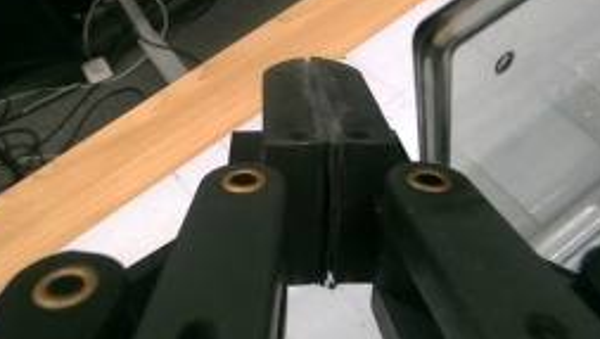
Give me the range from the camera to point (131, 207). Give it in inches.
10.9 inches
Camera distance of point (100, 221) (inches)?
10.9 inches
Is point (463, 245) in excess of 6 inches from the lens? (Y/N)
N
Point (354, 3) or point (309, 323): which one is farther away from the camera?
point (354, 3)
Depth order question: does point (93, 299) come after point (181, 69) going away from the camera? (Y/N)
N
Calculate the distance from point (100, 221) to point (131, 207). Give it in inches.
0.7 inches
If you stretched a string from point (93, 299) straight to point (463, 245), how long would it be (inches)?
1.8 inches
